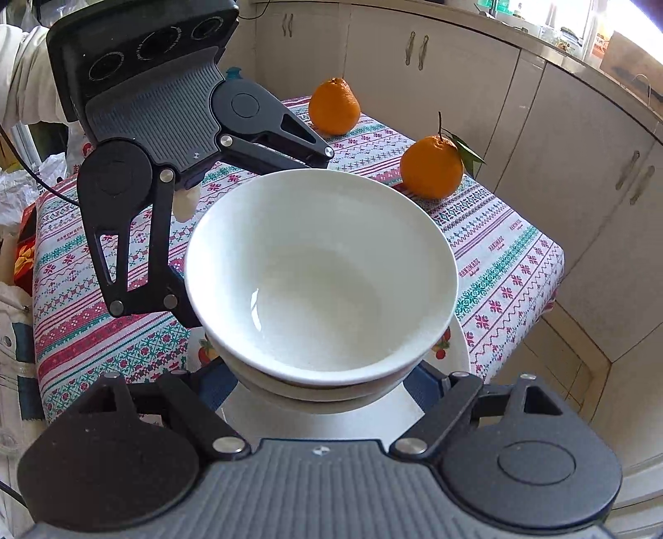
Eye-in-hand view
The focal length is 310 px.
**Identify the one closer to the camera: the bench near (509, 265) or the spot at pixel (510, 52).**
bench near (509, 265)

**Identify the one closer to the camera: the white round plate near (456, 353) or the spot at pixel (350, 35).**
white round plate near (456, 353)

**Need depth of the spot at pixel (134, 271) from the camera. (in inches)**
10

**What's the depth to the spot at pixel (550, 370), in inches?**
31

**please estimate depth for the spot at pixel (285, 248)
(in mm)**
149

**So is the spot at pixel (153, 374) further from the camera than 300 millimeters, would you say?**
No.

